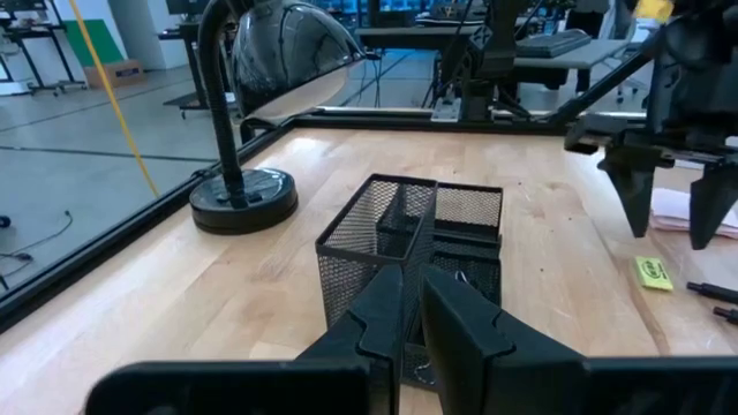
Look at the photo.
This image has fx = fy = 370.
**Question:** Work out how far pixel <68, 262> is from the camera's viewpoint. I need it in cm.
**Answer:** 34.6 centimeters

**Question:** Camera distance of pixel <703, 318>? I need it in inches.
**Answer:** 11.0 inches

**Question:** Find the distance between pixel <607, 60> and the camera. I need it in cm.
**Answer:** 105.1 centimeters

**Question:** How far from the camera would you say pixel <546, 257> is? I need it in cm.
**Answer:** 35.4 centimeters

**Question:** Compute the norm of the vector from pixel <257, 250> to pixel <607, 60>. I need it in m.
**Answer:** 1.133 meters

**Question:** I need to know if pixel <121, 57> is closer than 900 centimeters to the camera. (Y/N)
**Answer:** Y

